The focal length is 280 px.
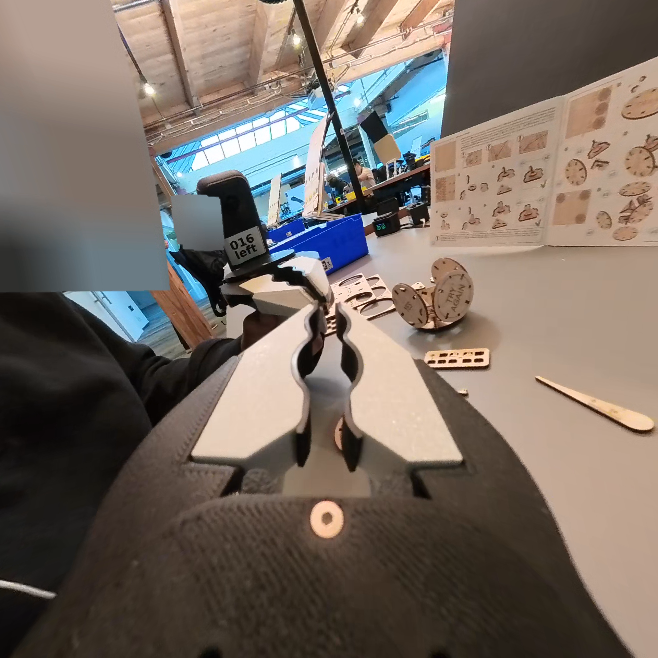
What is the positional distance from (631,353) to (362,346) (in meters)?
0.215

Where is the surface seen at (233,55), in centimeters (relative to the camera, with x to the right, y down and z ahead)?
(-152.4, -439.0, 442.3)

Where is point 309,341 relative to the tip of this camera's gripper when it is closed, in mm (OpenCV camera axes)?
(-7, 19, -50)

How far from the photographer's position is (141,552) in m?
0.046

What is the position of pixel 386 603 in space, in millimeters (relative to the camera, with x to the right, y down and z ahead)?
(8, 41, 41)

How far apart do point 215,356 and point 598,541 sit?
1.108ft

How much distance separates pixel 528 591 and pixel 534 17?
23.44 inches

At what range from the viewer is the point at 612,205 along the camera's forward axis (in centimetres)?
30.3

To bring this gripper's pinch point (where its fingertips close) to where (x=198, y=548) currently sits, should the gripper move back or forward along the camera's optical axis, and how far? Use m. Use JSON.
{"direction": "back", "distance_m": 0.106}

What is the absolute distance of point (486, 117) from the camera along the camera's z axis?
43.3 cm

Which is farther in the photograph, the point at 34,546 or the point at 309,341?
the point at 34,546

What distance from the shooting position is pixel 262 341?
102 mm

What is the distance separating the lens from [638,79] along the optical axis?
267mm

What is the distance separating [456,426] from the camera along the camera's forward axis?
7.2 cm

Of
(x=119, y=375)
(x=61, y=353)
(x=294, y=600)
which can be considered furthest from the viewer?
(x=119, y=375)

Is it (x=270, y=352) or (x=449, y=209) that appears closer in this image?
(x=270, y=352)

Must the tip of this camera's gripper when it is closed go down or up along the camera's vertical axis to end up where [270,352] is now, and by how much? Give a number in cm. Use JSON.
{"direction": "down", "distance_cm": 2.3}

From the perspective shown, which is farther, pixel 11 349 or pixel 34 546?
pixel 11 349

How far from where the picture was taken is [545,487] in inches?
5.61

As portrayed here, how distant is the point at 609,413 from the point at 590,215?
284mm

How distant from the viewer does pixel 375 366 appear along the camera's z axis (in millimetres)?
91

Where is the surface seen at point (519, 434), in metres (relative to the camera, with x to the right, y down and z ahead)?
(0.118, 0.065, 0.171)

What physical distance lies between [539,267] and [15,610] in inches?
19.67

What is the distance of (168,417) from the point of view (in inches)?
2.89

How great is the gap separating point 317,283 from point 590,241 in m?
0.359

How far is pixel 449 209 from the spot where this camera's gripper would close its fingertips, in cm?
41.8

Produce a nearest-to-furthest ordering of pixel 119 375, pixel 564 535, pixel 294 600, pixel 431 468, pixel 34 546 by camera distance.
pixel 294 600 → pixel 431 468 → pixel 564 535 → pixel 34 546 → pixel 119 375
